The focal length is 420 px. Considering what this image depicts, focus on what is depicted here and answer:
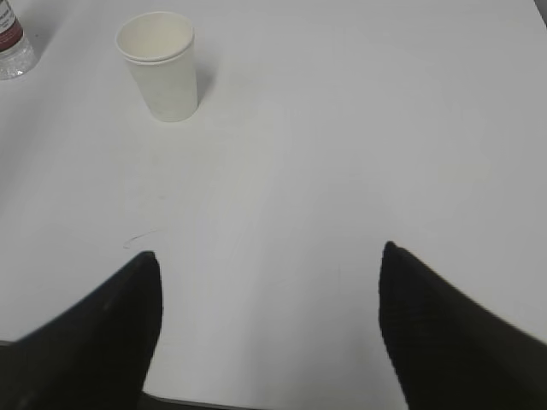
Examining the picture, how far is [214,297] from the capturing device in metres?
0.332

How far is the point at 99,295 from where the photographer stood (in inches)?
3.62

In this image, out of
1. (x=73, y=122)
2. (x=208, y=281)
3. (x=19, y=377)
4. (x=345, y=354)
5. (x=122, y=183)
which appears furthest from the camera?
(x=73, y=122)

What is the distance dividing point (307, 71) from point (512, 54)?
9.79 inches

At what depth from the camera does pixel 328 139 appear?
1.410 feet

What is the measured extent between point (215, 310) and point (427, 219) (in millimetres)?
199

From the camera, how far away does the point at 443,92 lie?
1.539 feet

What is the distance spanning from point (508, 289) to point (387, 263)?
0.277 meters

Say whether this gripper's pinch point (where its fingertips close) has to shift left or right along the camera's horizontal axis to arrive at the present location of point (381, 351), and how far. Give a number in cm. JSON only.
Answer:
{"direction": "right", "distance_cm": 7.9}

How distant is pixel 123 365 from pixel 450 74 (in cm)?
49.0

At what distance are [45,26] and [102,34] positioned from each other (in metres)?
0.081

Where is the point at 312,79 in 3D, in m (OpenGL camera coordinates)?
(0.043, 0.126, -0.484)

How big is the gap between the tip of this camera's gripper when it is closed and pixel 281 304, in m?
0.217

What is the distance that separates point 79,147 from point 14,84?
138 mm

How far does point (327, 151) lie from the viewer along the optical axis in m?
0.420

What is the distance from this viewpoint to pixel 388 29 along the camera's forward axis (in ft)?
1.773

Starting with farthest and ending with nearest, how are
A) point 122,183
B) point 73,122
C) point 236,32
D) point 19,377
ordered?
point 236,32 > point 73,122 > point 122,183 > point 19,377

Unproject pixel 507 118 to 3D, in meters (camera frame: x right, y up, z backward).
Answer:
(0.244, 0.075, -0.445)

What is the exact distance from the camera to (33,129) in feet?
1.446

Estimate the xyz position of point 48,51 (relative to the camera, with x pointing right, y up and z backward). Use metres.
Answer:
(-0.277, 0.168, -0.516)

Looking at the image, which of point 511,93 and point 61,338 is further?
point 511,93

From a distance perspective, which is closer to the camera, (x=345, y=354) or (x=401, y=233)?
(x=345, y=354)

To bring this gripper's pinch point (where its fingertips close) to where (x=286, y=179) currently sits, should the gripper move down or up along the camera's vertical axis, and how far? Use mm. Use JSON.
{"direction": "up", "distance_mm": 35}

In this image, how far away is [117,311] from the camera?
0.088m

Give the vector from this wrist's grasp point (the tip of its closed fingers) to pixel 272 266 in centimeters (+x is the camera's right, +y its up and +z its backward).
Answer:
(-0.1, -3.9, -22.6)

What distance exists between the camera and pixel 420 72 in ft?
1.608

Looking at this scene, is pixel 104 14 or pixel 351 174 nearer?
pixel 351 174
